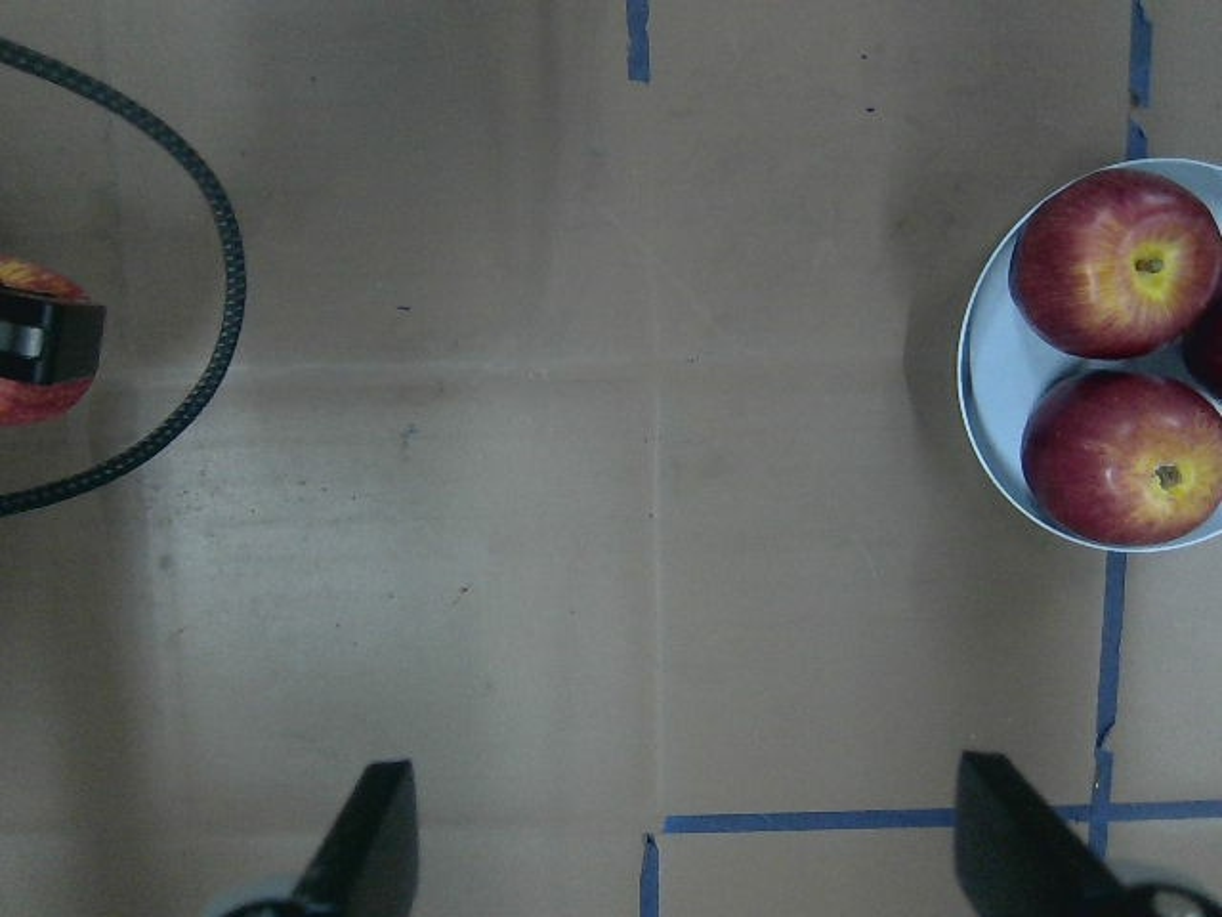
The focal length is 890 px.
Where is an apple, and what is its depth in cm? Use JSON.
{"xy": [1117, 256], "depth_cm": 35.9}
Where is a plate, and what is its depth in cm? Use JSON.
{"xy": [1007, 363], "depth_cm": 42.7}
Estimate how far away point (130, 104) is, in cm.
41.7
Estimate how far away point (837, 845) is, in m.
0.469
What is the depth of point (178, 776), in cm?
46.4
